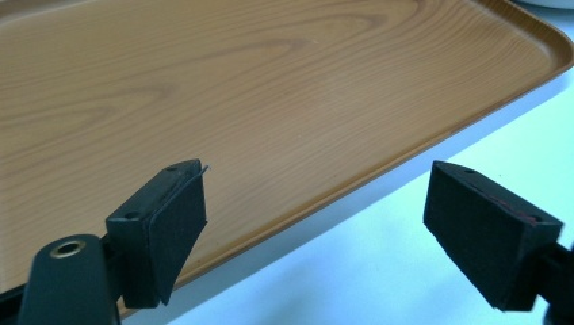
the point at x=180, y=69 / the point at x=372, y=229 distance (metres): 0.16
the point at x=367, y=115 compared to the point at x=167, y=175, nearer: point at x=167, y=175
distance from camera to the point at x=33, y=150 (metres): 0.16
